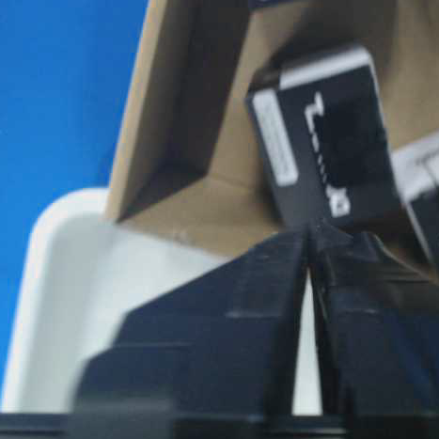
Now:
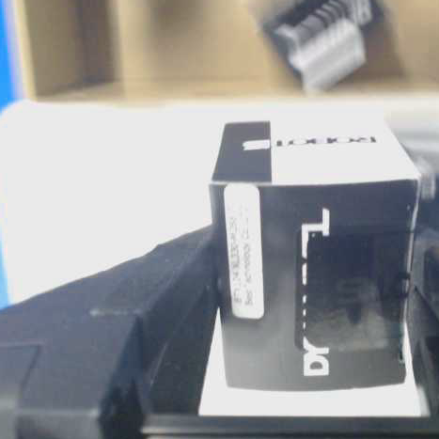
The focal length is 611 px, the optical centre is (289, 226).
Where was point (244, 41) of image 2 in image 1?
hidden
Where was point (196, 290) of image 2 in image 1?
on the gripper
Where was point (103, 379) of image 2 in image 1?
on the gripper
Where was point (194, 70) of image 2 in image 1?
hidden
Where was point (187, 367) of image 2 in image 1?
on the gripper
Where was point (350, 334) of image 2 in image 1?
out of view
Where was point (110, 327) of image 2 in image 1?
on the gripper
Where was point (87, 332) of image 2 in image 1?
on the gripper
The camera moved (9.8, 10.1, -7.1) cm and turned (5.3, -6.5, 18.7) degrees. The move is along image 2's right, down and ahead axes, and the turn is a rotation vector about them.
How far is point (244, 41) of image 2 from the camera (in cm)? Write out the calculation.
Same point in image 1: hidden, so can't triangulate
Depth ~ 34.8 cm
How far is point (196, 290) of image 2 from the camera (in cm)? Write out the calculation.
Same point in image 1: it moves with the camera, so can't triangulate
Depth ~ 13.3 cm
